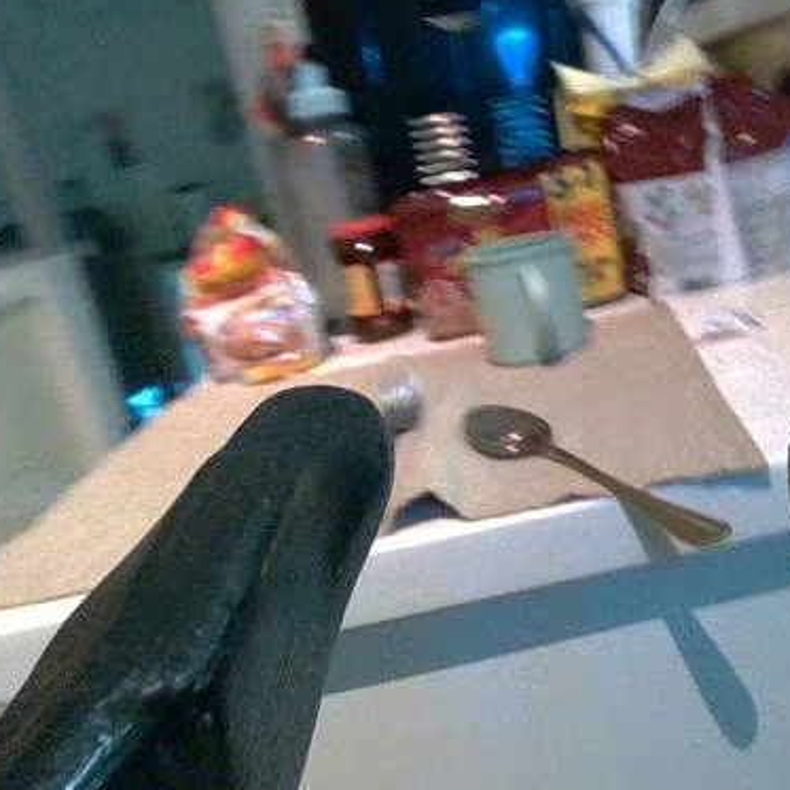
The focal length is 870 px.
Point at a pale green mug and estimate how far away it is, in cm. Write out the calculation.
Location: (528, 293)
Endpoints: (478, 311), (582, 290)
Apparent size = √((582 - 478)² + (311 - 290)²) = 106 px
True size ≈ 7.5 cm
Distance from the camera = focal length · true size / apparent size = 870 · 7.5 / 106 = 61.6 cm
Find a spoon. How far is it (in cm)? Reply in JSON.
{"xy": [579, 467], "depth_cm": 40.9}
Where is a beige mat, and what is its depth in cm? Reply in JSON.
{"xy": [155, 456], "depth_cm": 57.8}
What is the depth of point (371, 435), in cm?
9.6
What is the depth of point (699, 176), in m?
0.676
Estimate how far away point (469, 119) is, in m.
0.884
